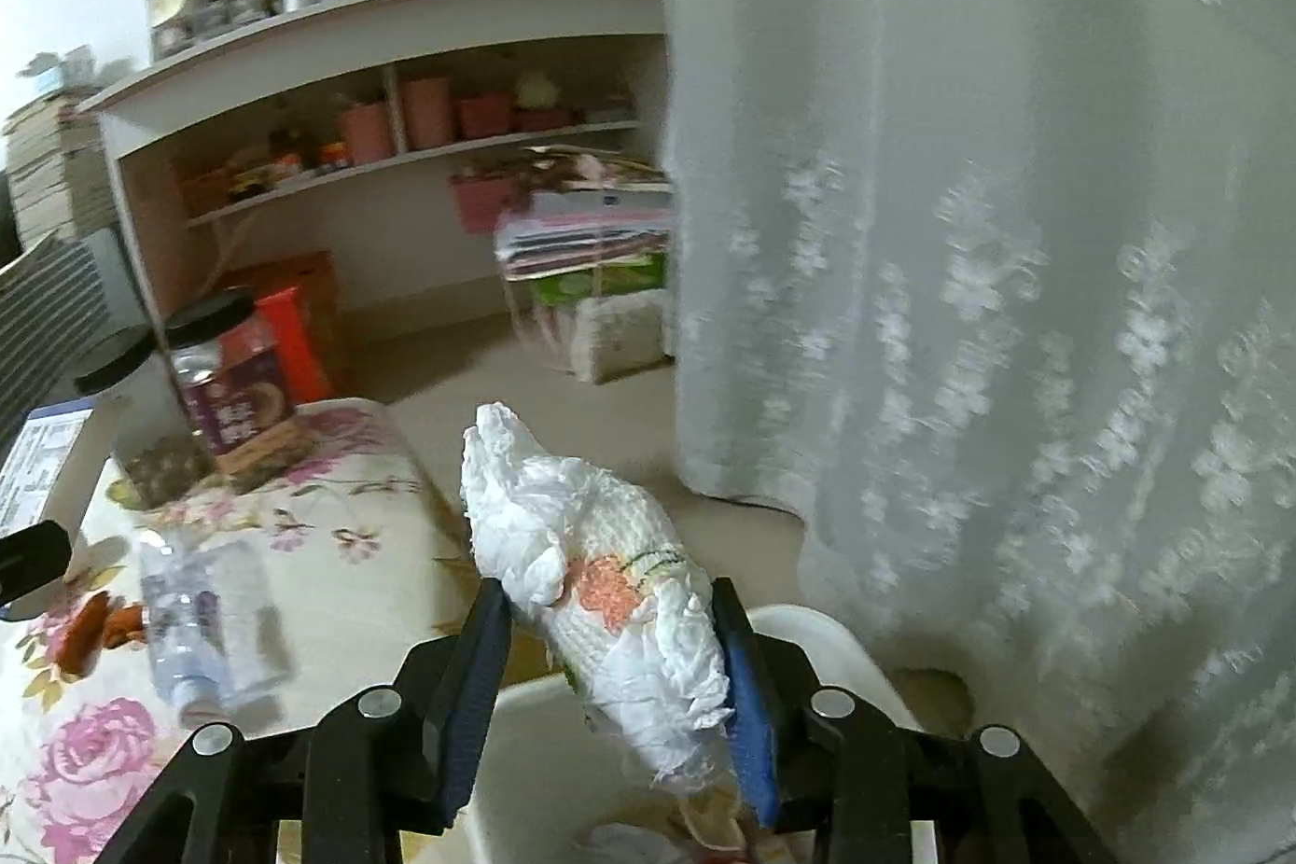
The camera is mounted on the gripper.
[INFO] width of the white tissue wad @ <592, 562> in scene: 0.033m
